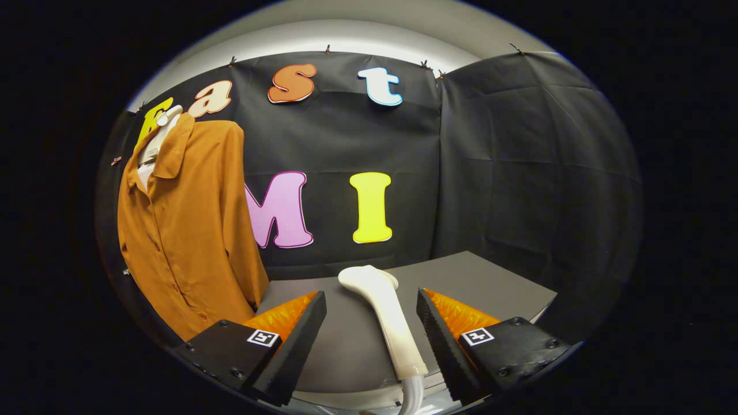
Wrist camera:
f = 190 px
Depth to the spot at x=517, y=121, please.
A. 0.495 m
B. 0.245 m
A
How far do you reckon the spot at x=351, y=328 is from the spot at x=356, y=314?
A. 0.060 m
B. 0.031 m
B
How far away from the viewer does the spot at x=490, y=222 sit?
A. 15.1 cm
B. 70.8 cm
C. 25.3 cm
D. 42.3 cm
B
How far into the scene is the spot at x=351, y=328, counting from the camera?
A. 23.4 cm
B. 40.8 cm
A
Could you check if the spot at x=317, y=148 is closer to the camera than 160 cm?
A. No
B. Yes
B
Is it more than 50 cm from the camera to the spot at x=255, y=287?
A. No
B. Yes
A
